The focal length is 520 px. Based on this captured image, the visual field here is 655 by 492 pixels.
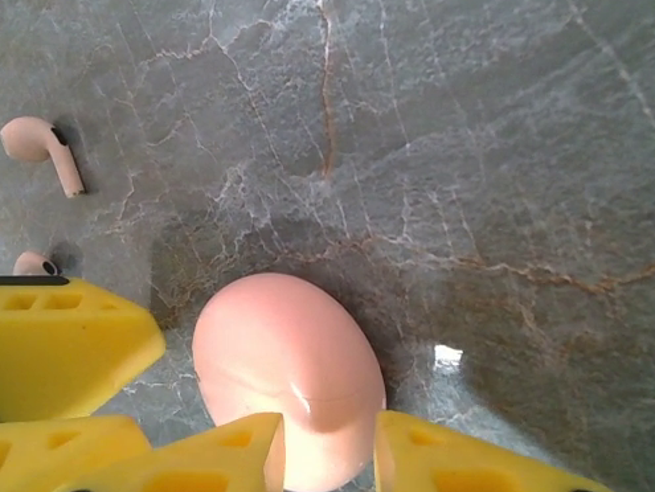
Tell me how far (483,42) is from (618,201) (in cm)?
3.1

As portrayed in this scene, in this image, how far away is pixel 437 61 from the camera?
8.4cm

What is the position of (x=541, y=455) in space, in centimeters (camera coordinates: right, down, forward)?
(3.8, 3.7, 9.2)

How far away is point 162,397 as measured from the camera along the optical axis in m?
0.183

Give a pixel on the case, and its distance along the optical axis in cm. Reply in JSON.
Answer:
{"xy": [290, 365], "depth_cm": 9.8}

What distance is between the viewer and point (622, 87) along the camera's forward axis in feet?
0.225

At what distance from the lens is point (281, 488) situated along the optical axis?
88 millimetres

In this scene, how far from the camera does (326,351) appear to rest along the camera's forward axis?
0.321ft

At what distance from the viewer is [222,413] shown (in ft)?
0.381

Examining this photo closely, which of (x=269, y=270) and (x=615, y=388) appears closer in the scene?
(x=615, y=388)

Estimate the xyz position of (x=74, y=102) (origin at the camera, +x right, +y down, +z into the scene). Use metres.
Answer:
(-0.081, -0.046, 0.165)

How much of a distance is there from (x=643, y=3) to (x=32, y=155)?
0.178m

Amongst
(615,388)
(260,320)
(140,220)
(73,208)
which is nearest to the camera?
(615,388)

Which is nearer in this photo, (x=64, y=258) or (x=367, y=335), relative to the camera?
(x=367, y=335)

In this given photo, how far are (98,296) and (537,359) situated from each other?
12.6 centimetres

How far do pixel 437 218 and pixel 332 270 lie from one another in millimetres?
29

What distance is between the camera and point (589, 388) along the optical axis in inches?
3.27

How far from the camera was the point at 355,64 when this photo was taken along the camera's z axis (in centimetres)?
9.4
